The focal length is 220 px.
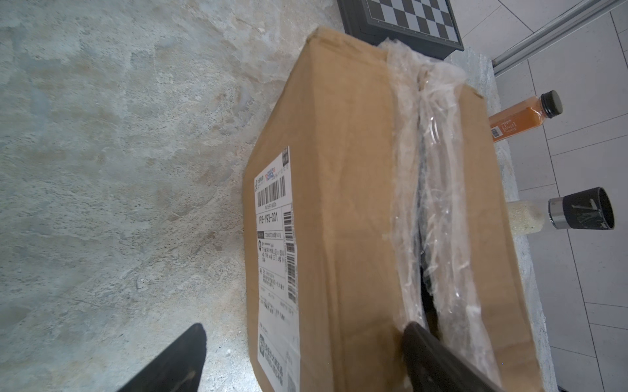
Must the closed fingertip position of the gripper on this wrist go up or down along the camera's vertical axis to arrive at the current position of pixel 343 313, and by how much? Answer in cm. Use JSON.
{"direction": "up", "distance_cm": 1.8}

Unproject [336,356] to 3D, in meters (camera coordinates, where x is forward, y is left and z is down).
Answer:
(0.071, -0.011, 0.045)

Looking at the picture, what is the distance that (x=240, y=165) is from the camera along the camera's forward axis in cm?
22.8

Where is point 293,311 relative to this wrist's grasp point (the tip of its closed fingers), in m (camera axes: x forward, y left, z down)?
(0.001, 0.003, -0.009)

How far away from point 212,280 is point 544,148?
749 mm

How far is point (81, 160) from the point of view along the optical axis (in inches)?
6.79

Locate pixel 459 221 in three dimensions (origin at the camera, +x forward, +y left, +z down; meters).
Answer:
(0.109, -0.078, 0.006)

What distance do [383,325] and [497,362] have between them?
0.241 ft

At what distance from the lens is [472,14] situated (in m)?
0.472

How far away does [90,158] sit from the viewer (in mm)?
175

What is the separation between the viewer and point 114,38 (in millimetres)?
196

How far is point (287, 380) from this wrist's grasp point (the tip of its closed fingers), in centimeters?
2.4

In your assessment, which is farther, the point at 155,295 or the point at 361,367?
the point at 155,295

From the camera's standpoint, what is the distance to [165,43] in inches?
8.46

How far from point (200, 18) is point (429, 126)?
0.863ft

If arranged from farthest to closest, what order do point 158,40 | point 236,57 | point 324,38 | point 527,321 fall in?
point 236,57 > point 158,40 > point 527,321 > point 324,38

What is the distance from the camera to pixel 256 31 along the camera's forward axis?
10.35 inches

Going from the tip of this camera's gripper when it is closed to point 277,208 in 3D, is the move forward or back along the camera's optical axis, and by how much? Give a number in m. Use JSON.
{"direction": "forward", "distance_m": 0.023}

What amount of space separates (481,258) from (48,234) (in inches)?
11.01

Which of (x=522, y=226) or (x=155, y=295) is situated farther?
(x=522, y=226)

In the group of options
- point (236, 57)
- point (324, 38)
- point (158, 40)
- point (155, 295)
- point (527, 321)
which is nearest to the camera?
point (324, 38)

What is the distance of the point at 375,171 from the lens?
0.094 m

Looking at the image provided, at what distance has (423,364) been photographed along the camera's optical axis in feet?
0.252

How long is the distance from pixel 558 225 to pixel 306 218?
504 millimetres

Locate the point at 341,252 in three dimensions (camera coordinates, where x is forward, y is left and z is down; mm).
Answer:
(79, -14, 15)

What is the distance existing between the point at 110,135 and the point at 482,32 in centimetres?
74.2

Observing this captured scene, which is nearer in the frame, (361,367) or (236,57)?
(361,367)
